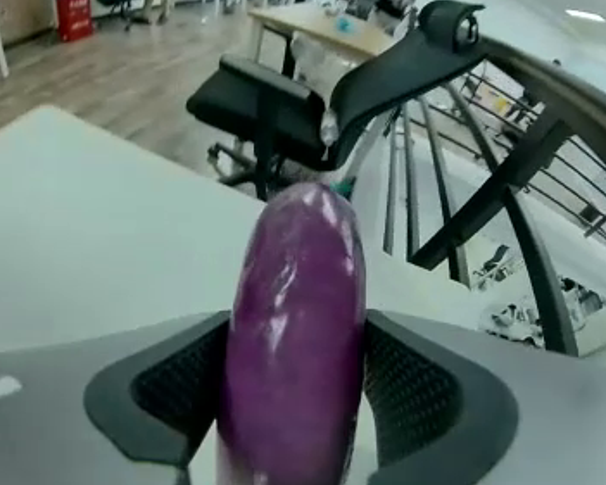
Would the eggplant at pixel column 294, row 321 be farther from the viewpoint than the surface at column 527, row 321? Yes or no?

No.

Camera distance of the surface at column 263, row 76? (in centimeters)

About 53.7 centimeters.

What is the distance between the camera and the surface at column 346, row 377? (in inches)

About 3.3 inches.

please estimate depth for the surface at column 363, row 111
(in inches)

About 28.1 inches.

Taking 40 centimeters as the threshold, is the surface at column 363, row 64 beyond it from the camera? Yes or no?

Yes.

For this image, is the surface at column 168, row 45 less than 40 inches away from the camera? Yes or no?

No.

